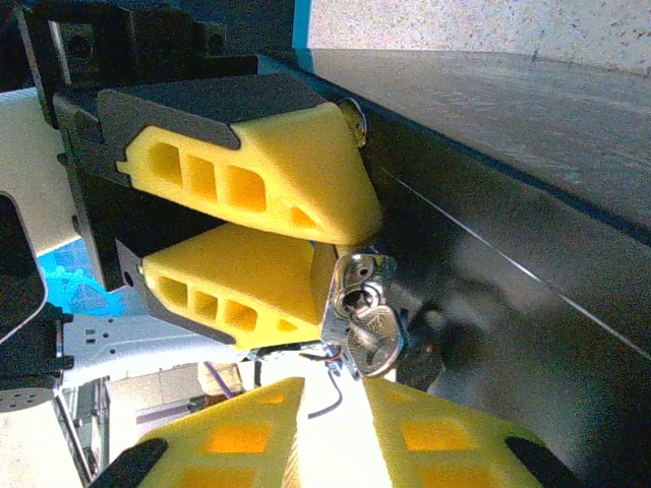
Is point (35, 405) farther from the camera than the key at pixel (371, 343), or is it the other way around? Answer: point (35, 405)
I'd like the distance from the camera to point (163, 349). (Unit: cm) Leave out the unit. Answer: 43.7
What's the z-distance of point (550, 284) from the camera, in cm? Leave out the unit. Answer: 6.7
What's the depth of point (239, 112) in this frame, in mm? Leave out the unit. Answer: 93
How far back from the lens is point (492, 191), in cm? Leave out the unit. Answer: 7.5
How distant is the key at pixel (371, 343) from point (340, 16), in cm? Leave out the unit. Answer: 49.7
